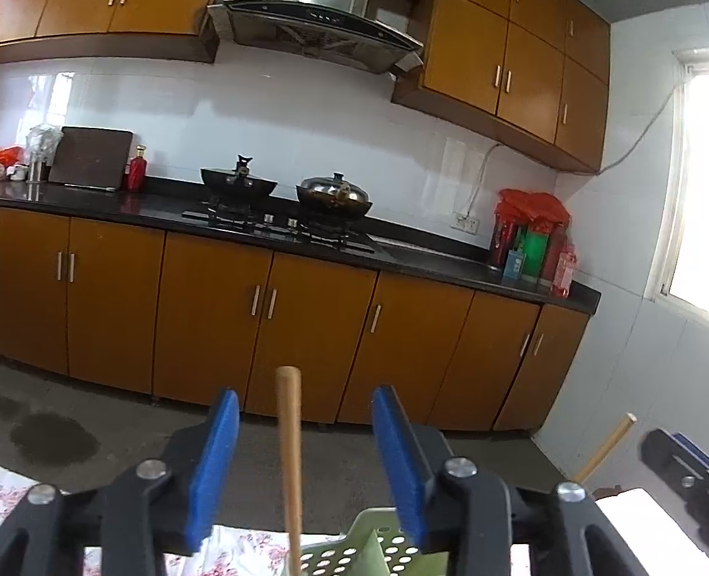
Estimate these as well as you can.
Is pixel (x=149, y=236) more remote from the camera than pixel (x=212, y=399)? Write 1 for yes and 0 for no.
0
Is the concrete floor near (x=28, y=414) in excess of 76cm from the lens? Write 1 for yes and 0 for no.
1
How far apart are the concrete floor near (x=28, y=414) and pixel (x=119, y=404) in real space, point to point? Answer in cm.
39cm
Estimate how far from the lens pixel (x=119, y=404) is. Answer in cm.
127cm
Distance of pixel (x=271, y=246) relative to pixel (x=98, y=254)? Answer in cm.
62cm
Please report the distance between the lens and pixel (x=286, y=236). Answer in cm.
132cm
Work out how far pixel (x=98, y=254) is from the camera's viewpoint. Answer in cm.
112cm
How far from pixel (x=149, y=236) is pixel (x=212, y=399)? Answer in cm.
67cm
